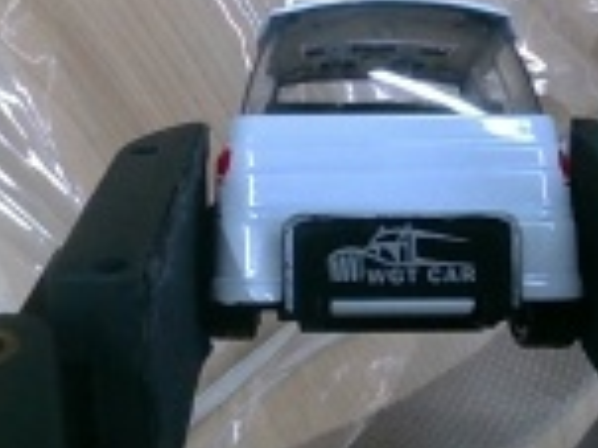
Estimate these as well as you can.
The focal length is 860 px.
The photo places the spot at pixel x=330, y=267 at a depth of 89mm.
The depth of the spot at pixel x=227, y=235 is 92mm.
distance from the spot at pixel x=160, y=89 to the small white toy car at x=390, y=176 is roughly 197mm
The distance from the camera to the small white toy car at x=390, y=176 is 92mm.
